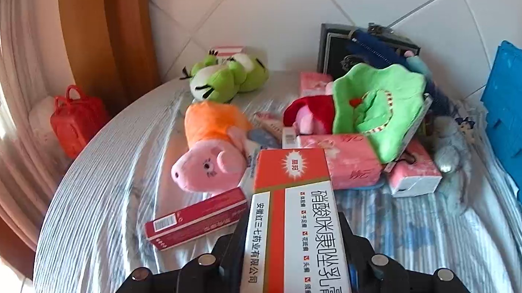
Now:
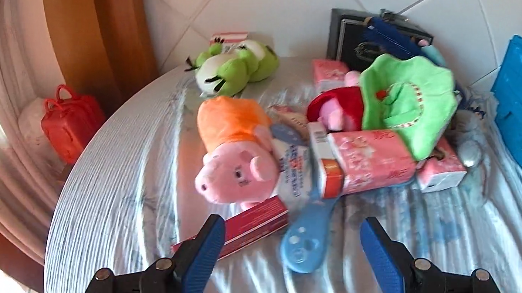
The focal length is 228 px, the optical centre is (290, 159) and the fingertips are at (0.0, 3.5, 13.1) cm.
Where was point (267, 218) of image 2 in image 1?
[226, 205]
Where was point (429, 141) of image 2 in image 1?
[396, 142]
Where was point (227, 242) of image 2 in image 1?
[188, 223]
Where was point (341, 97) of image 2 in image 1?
[312, 103]
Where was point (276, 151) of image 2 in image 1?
[246, 150]
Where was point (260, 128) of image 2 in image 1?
[235, 129]
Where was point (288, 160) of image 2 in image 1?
[256, 158]
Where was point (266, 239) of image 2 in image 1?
[229, 227]
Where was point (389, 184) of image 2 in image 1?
[355, 186]
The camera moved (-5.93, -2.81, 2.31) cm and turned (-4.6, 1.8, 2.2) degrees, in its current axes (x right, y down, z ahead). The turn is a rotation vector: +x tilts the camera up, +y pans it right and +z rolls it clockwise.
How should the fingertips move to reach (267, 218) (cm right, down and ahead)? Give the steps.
Same point in image 1: (226, 205)
Lens distortion: small
Corrected for the turn = (226, 205) rotated by (4.6, -1.8, -2.2) degrees = (221, 189)
Shift in x = 221 - 267 = -46 px
Pixels from centre = 221 - 290 = -69 px
Depth = (focal length × move right - pixels from centre × move ahead) / shift = (228 × (-5.93) - (-69) × 2.31) / (-46) = (-1352.04 - (-159.39)) / (-46) = -1192.65 / (-46) = 25.9 cm
Right of the camera ≈ -2.7 cm
Down from the camera ≈ 6.9 cm
From the fingertips = (right, down, depth) - fingertips = (-2.7, 6.9, 25.9) - (0.0, 3.5, 13.1) = (-2.7, 3.4, 12.8) cm
If I closed now, would that point be between the fingertips? no
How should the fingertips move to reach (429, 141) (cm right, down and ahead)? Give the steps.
Same point in image 1: (396, 142)
Lens distortion: too large to triangulate
Estimated depth ≈ 28.5 cm
Right of the camera ≈ 20.2 cm
Down from the camera ≈ -2.6 cm
From the fingertips = (right, down, depth) - fingertips = (20.2, -2.6, 28.5) - (0.0, 3.5, 13.1) = (20.2, -6.1, 15.4) cm
If I closed now, would that point be between the fingertips? no
